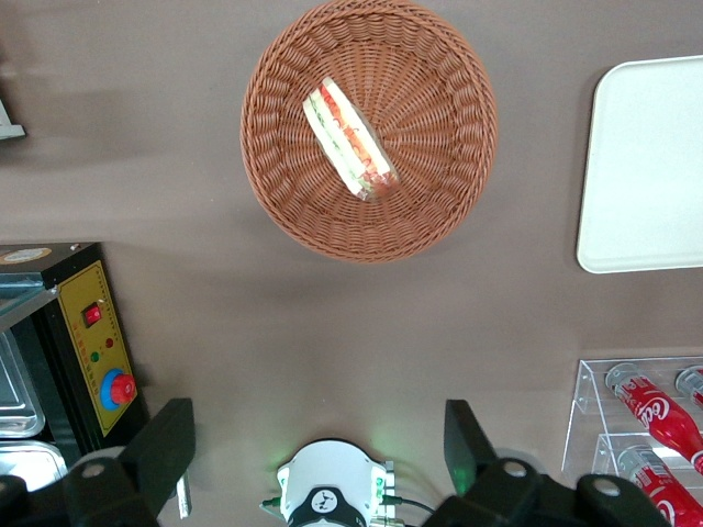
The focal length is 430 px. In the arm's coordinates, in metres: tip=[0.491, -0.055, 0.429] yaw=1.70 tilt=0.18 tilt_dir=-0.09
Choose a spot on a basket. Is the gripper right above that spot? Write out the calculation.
Basket: at (399, 60)
Going straight down, the gripper lands at: (355, 201)
Error right in the image ≈ 0.053 m
Error up in the image ≈ 0.166 m
Image right, in the arm's axes = (cos(yaw), sin(yaw)) = (cos(1.70), sin(1.70)) = (-0.129, 0.992)
Image up, in the arm's axes = (-sin(yaw), cos(yaw)) = (-0.992, -0.129)
Move = error right * image right + error up * image up = 0.053 * (-0.129, 0.992) + 0.166 * (-0.992, -0.129) = (-0.172, 0.031) m
Target = tip + move = (0.491, -0.055) + (-0.172, 0.031) = (0.319, -0.024) m
Distance to move = sqrt((-0.172)^2 + 0.031^2) = 0.175 m
Lined up (within 0.02 m)? 0.175 >= 0.02, so no
